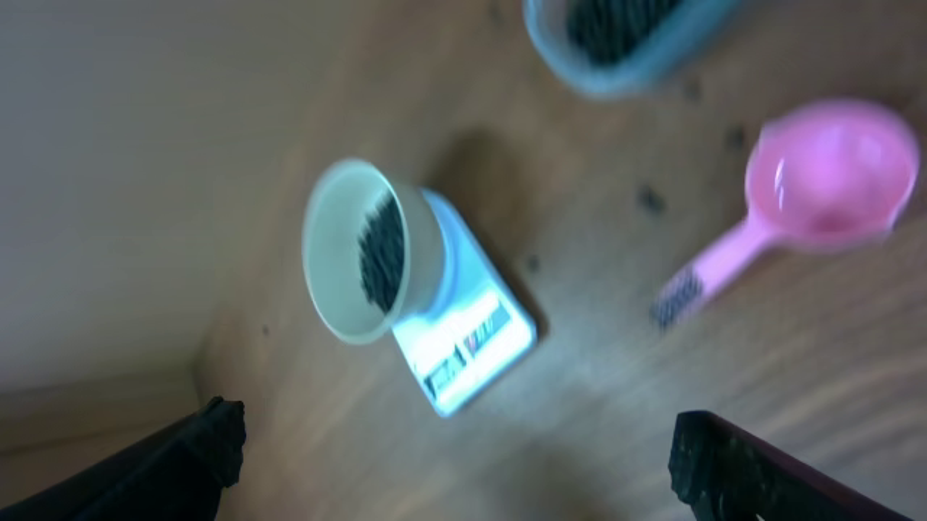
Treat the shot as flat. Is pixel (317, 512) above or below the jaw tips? Below.
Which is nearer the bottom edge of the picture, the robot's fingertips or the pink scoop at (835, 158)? The robot's fingertips.
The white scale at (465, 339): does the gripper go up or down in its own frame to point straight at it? Down.
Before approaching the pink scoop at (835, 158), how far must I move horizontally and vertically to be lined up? Right by 206 mm, up by 16 mm.
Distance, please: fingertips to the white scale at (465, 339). 363 mm.
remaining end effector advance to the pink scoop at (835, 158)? 186 mm.
